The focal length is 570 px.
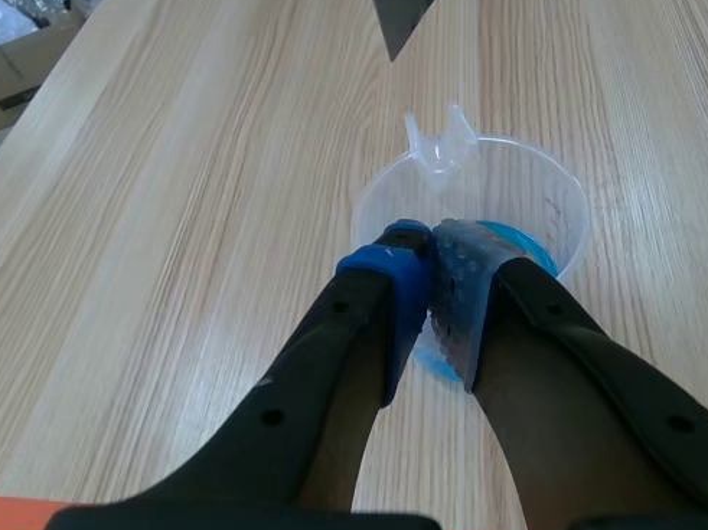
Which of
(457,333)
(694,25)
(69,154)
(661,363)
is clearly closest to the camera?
(457,333)

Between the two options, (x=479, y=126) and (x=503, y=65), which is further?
(x=503, y=65)

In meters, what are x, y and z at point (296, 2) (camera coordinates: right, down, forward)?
(-0.054, -0.247, 0.528)

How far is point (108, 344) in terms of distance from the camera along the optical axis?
0.337 meters

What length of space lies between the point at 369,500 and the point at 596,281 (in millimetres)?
158

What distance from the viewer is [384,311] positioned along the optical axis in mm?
99

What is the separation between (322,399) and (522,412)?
4.0 centimetres

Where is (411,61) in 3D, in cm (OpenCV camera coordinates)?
(4.5, -15.9, 43.5)

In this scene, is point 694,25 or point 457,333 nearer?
point 457,333

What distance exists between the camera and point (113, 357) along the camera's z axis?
33.1 centimetres

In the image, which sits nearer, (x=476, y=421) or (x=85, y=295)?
(x=476, y=421)

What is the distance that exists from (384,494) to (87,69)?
1.579 ft

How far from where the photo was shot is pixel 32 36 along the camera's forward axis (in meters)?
1.796

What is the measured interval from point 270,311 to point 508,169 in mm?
156

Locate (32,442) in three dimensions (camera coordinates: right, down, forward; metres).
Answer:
(-0.171, 0.095, 0.309)

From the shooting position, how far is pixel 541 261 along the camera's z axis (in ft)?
0.836

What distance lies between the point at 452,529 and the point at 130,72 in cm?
46.7

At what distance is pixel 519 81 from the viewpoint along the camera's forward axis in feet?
1.293

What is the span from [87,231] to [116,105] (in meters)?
0.143

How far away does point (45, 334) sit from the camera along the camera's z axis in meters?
0.353

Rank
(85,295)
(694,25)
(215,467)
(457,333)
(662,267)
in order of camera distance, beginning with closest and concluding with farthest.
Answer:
(215,467) → (457,333) → (662,267) → (85,295) → (694,25)

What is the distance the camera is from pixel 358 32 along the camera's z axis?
0.476 meters

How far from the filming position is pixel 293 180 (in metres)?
0.385
